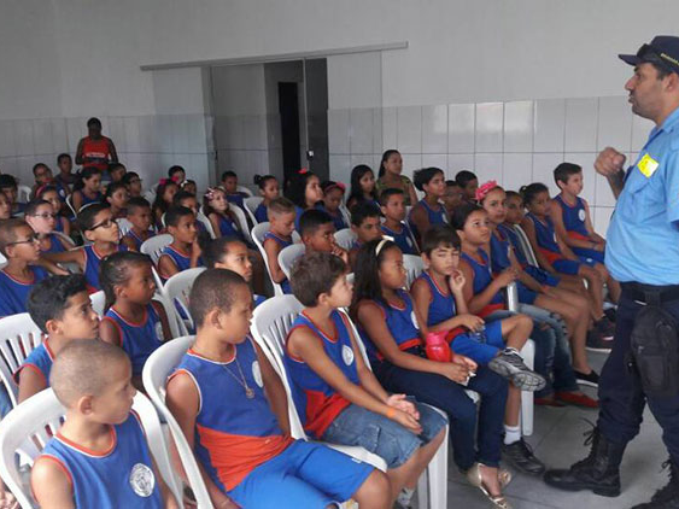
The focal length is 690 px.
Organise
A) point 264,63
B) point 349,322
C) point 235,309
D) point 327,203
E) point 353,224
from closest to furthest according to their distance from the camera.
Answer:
point 235,309 → point 349,322 → point 353,224 → point 327,203 → point 264,63

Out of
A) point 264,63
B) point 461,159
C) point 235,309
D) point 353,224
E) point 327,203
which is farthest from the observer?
point 264,63

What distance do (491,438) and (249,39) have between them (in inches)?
221

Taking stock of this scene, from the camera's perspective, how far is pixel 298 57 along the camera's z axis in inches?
270

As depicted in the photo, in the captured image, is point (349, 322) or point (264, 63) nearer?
point (349, 322)

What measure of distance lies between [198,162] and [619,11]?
4670 millimetres

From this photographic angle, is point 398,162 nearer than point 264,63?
Yes

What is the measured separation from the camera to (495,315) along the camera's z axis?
3.18m

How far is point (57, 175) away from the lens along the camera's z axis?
26.0 feet

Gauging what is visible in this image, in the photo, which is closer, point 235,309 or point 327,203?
point 235,309

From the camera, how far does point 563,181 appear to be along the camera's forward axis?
4.51 meters

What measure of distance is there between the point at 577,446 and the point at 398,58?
429 centimetres

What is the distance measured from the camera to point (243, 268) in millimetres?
2739

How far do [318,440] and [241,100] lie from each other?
631cm

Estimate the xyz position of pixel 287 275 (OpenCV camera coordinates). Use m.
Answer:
(-0.26, 0.11, 3.46)

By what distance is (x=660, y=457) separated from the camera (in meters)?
2.81

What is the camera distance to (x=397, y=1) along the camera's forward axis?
20.2ft

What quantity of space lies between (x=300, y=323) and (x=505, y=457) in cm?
111

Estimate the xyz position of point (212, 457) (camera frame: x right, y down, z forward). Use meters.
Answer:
(-0.34, 0.55, 1.87)

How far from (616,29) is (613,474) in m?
3.87

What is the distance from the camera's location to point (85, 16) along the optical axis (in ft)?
26.5

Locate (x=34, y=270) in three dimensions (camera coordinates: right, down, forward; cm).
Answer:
(-142, 8, 324)

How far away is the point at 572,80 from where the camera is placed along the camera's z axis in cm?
551
